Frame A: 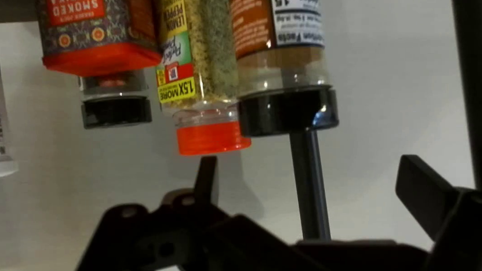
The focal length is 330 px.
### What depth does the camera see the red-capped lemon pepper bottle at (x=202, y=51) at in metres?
About 0.219m.

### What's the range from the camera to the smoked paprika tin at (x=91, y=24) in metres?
About 0.200m.

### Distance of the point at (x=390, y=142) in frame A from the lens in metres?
About 0.521m.

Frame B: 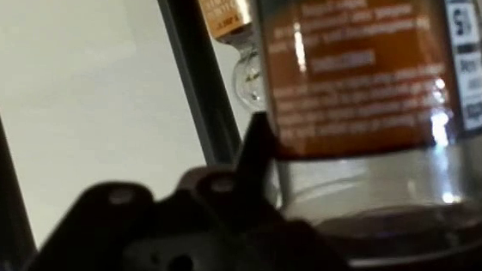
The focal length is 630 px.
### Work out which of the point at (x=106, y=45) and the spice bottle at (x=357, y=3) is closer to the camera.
The spice bottle at (x=357, y=3).

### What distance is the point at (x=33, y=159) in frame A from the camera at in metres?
About 0.437m.

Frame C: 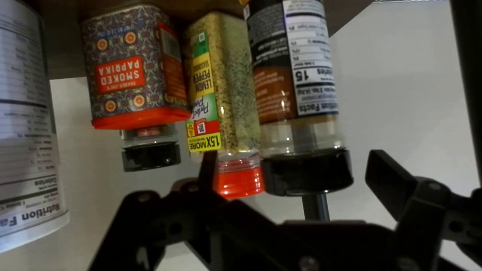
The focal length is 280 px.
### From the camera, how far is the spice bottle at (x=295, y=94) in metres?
About 0.149m.

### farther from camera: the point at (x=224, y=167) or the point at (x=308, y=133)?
The point at (x=224, y=167).

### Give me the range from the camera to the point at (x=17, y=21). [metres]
About 0.163m.

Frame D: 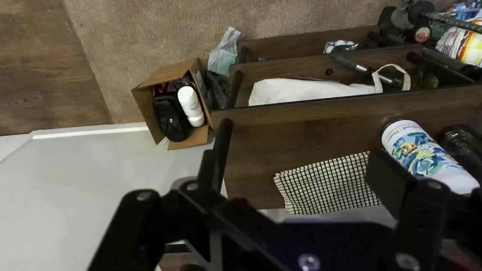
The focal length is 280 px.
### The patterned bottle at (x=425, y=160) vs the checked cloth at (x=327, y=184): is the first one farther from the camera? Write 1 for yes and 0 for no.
0

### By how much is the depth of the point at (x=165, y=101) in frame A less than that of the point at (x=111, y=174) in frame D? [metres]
0.788m.

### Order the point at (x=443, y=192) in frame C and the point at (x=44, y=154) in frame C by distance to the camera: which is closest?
The point at (x=443, y=192) in frame C.

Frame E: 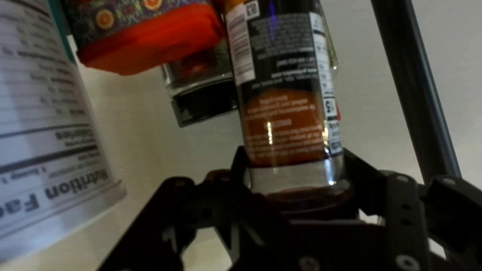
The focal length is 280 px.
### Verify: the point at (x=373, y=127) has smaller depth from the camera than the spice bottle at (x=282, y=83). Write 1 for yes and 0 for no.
0

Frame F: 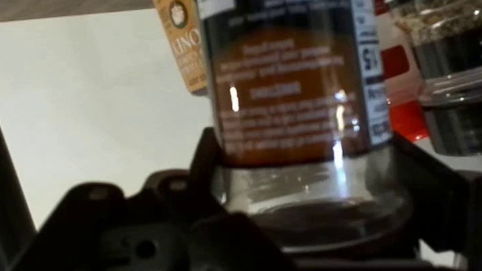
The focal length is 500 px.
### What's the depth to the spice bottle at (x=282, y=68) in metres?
About 0.121m.

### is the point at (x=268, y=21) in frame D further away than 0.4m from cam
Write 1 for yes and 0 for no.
1

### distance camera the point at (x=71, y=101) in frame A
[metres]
About 0.441m.

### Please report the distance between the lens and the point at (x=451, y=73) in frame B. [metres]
About 0.126m.

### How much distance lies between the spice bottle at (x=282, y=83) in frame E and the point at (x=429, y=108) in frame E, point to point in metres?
About 0.186m.

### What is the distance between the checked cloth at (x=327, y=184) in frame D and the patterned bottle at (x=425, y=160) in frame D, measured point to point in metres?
About 0.228m.

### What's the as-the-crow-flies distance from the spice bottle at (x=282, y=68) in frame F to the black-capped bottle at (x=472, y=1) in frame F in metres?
About 0.096m.

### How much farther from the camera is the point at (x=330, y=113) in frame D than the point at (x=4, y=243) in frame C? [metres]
0.424m.

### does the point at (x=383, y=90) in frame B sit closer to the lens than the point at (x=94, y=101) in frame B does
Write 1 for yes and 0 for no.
1

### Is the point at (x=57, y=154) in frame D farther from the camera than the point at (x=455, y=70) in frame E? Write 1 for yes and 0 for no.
1

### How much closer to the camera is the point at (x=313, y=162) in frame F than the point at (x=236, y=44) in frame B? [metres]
0.143m.

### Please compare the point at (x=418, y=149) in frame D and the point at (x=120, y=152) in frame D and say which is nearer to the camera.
The point at (x=418, y=149) in frame D.

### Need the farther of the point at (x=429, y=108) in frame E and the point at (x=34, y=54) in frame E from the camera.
The point at (x=429, y=108) in frame E.

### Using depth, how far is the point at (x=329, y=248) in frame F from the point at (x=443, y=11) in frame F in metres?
About 0.107m.

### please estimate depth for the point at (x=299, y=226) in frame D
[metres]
About 0.094m.

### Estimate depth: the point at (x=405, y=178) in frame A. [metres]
About 0.154m.

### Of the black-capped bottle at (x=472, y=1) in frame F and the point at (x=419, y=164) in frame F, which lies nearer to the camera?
The point at (x=419, y=164) in frame F.

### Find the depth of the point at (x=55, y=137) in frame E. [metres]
About 0.088m.

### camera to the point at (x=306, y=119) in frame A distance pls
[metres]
About 0.162m.

